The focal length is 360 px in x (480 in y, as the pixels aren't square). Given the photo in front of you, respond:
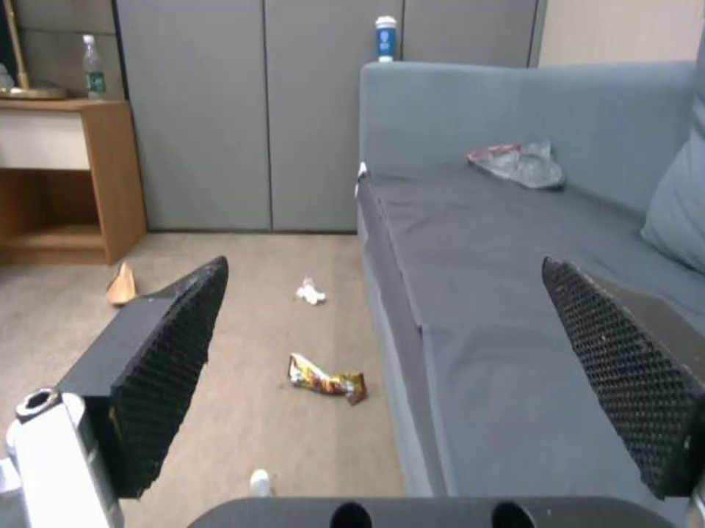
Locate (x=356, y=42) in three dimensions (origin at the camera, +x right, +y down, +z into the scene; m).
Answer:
(0.020, -0.689, 1.461)

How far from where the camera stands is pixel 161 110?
4.876ft

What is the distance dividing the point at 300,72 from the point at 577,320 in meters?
1.532

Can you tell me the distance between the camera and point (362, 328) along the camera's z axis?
3.562ft

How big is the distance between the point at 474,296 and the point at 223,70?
4.371ft

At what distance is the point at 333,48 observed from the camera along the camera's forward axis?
1.461m

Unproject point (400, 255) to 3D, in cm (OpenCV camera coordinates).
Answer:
(8.6, -1.3, 62.8)

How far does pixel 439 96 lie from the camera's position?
4.610ft

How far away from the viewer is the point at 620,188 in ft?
3.092

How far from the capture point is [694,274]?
2.066ft

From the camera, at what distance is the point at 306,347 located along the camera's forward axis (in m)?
0.994

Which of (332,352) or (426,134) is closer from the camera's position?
(332,352)

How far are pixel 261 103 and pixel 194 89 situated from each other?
0.269 m

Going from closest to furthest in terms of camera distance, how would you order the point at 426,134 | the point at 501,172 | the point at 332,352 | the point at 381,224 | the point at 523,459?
the point at 523,459
the point at 381,224
the point at 332,352
the point at 501,172
the point at 426,134

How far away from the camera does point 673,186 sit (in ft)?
2.331

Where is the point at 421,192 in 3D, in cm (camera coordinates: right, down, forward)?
(19.8, -15.5, 100.6)

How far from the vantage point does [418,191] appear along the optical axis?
1.020 metres

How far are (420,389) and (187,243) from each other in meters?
1.430

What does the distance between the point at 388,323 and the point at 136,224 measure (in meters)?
1.355

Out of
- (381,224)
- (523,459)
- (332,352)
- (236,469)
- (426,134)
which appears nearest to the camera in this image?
(523,459)

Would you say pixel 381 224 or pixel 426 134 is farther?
pixel 426 134

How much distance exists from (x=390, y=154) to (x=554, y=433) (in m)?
1.224

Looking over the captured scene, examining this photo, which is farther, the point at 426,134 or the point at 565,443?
the point at 426,134
